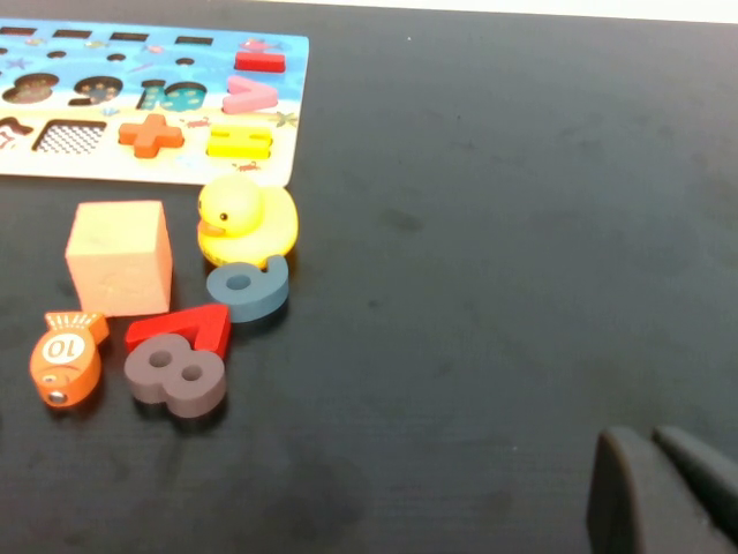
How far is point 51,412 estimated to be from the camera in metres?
0.247

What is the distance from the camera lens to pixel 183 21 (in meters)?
0.466

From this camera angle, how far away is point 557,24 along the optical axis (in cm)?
49.9

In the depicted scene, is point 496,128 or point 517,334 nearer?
point 517,334

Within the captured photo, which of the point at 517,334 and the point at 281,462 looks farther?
the point at 517,334

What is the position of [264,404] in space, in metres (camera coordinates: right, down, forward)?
(-0.035, 0.044, 0.253)

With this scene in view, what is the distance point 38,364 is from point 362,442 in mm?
115

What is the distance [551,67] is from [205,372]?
1.055ft

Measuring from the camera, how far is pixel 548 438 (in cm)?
25.3

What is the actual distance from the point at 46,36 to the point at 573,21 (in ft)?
1.166

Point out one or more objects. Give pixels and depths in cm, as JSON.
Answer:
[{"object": "duck", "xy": [245, 221], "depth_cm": 28.4}]

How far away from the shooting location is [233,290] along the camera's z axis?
0.913 feet

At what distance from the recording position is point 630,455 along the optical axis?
99mm

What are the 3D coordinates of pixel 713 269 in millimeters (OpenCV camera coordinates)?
(161, -7, 320)

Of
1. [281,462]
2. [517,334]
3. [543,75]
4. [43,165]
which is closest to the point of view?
[281,462]

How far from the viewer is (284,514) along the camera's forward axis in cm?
22.7

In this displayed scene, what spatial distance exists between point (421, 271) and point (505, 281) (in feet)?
0.121

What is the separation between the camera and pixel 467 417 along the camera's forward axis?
0.839 ft
